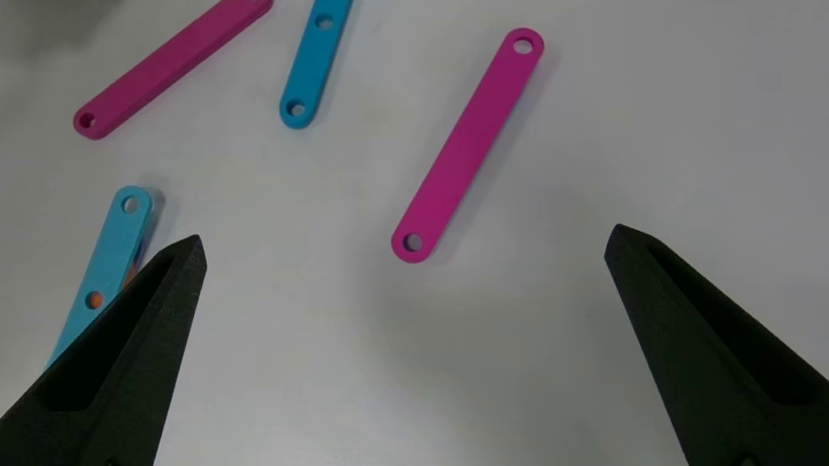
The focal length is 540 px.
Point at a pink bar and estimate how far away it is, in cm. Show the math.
Position in the image: (469, 144)
Endpoints: (402, 260), (533, 31)
Apparent span = sqrt((533 - 402)^2 + (260 - 31)^2) = 264 px
Actual span ≈ 13.0 cm
Depth = focal length * actual span / apparent span = 540 * 13.0 / 264 = 26.6 cm
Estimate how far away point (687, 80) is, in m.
0.260
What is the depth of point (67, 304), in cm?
27.1
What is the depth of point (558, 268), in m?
0.250
